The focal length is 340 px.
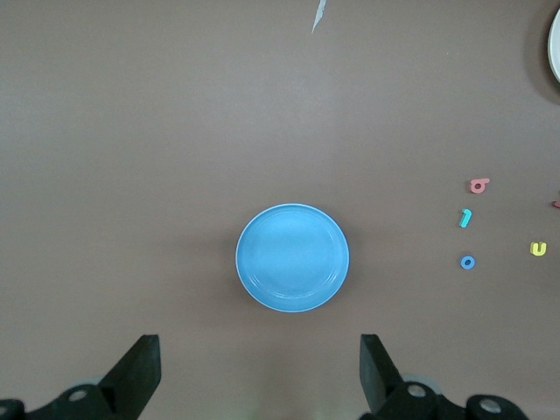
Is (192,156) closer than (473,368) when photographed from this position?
Yes

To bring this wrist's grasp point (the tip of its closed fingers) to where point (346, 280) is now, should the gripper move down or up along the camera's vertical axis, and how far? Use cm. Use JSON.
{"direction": "down", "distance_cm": 6.0}

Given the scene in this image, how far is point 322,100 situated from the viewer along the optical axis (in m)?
0.57

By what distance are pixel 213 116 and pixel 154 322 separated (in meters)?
0.40

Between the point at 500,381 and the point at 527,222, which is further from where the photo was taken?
the point at 500,381

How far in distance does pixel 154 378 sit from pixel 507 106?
65.9cm

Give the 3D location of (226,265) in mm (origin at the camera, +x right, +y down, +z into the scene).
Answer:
(-103, 95, 620)

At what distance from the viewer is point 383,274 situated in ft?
2.04

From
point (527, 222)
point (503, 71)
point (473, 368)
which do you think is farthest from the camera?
point (473, 368)

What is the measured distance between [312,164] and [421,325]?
1.203 ft

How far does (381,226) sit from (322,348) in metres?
0.26

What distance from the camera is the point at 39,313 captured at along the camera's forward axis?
0.64 metres

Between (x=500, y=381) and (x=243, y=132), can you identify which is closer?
(x=243, y=132)

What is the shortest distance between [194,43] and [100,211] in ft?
1.10

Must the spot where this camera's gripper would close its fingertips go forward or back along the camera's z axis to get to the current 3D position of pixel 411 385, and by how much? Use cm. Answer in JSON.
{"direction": "back", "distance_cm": 5.7}

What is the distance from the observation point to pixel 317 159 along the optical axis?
0.59m

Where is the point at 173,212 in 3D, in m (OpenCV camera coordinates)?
(-0.194, -0.003, 0.605)

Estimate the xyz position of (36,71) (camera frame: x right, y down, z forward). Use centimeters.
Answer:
(-41.4, -24.0, 56.5)

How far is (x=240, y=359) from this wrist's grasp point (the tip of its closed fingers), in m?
0.54

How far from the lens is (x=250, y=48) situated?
557 millimetres

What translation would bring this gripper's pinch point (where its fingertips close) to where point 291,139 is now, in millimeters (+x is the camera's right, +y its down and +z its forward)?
(26, -190, 418)

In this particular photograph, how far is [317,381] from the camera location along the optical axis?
0.66 metres

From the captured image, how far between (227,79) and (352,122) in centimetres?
22.1

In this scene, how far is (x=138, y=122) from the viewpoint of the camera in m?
0.58

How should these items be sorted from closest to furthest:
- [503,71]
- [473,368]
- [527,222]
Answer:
1. [503,71]
2. [527,222]
3. [473,368]

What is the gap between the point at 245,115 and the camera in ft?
1.89

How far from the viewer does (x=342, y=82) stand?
0.56 meters
